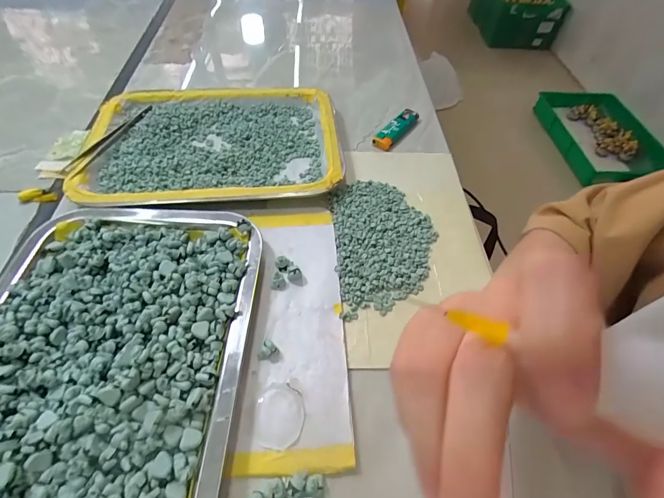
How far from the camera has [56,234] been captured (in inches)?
12.04

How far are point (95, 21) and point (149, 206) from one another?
1.540 ft

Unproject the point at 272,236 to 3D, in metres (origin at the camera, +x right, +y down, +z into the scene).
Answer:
(-0.054, -0.012, 0.325)

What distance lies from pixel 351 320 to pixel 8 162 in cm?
39.6

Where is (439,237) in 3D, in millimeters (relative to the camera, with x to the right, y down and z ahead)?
(101, -11, 337)

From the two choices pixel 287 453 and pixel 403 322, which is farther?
pixel 403 322

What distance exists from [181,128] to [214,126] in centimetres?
3.6

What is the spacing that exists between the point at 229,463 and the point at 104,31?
0.659 metres

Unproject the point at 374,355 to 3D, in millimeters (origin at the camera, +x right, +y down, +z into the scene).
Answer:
(32, 79, 267)

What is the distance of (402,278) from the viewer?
0.302m

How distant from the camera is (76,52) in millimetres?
532

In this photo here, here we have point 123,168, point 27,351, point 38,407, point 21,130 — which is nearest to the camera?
point 38,407

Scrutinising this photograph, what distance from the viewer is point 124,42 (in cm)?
56.6

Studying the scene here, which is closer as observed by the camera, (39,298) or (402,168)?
(39,298)

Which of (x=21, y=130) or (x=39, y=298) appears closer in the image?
(x=39, y=298)

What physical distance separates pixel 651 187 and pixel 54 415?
0.441m

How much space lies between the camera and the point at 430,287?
305 millimetres

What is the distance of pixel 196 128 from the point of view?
1.361 ft

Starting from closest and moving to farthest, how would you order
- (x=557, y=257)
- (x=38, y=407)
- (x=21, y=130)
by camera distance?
(x=38, y=407)
(x=557, y=257)
(x=21, y=130)

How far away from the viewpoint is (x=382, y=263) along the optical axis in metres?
0.308

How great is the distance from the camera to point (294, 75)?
2436 millimetres

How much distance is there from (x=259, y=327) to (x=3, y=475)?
0.514ft

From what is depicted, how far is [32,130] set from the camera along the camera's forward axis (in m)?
0.408
